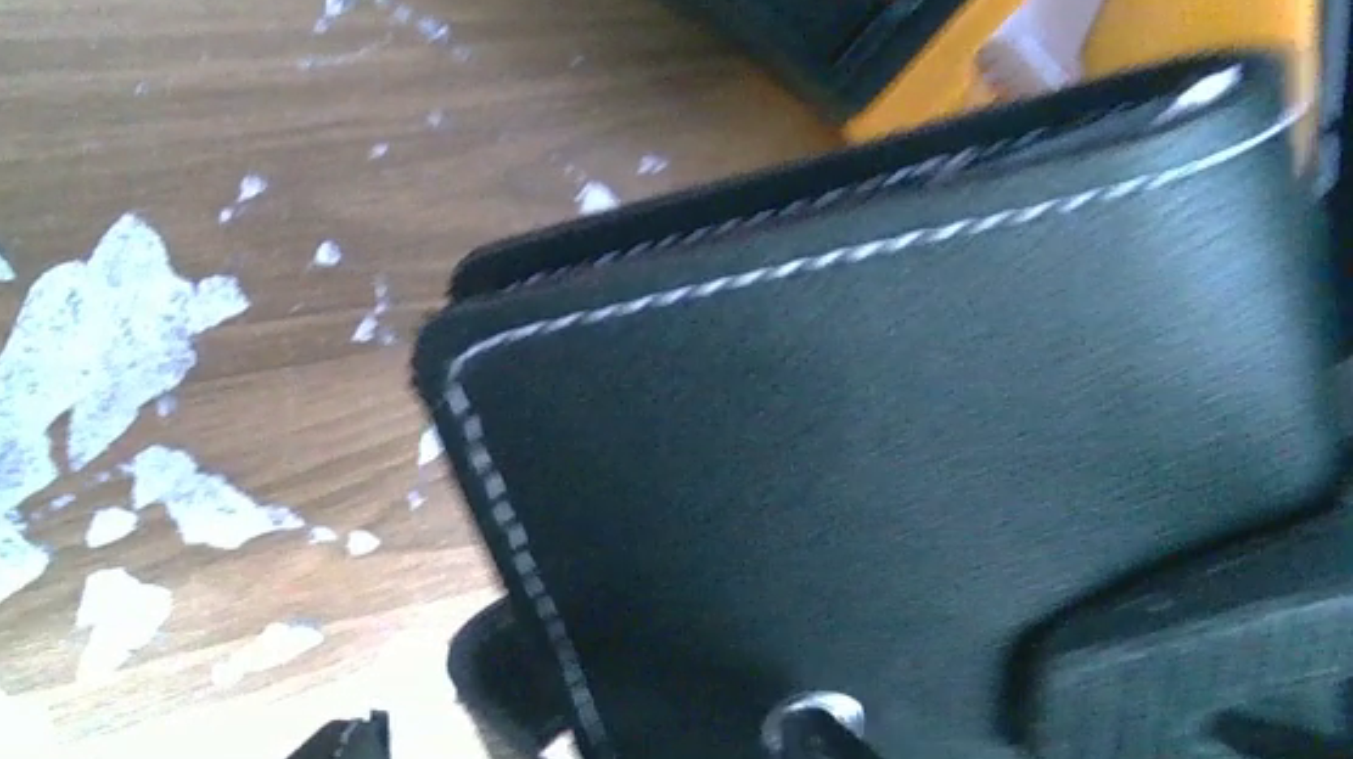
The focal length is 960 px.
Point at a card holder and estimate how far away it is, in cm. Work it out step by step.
Location: (821, 424)
Endpoints: (552, 662), (1337, 451)
Apparent size = √((1337 − 552)² + (662 − 451)²) = 813 px
Real size ≈ 7.0 cm
Depth = focal length × real size ÷ apparent size = 960 × 7.0 ÷ 813 = 8.3 cm
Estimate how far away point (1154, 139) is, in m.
0.067
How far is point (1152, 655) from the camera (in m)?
0.082
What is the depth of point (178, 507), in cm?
16.5
